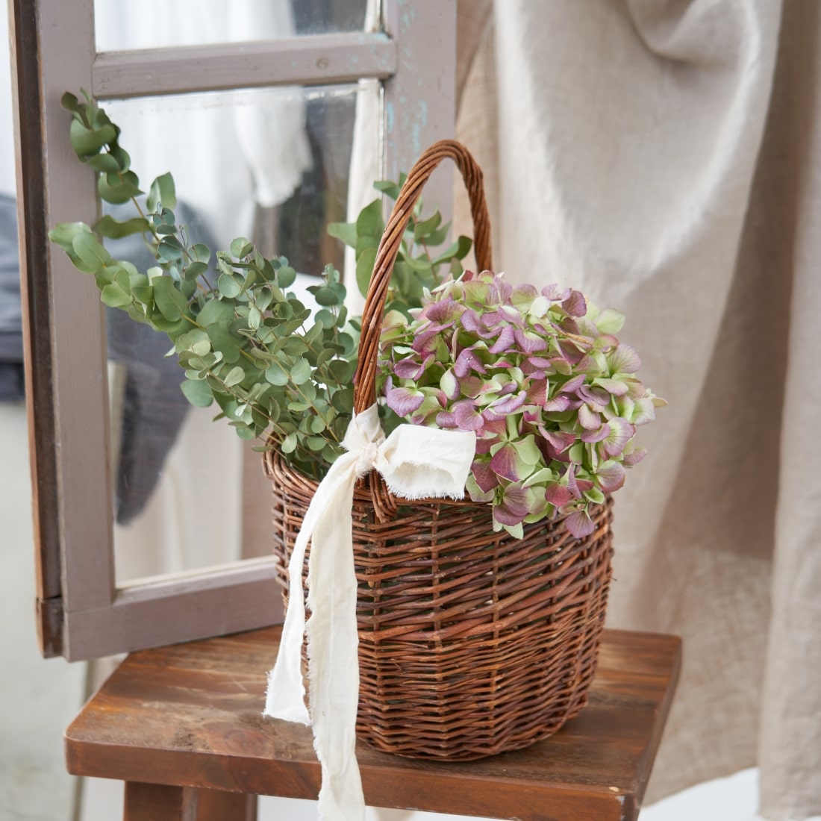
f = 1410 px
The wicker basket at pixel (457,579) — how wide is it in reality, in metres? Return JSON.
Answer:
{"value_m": 0.200}
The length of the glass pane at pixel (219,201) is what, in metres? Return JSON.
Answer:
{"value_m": 0.375}
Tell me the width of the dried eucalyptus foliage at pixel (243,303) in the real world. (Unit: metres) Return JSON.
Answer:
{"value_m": 0.178}
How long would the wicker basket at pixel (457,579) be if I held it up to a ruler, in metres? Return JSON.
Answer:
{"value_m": 0.358}
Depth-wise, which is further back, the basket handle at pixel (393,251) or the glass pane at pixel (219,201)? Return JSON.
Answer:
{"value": "glass pane"}
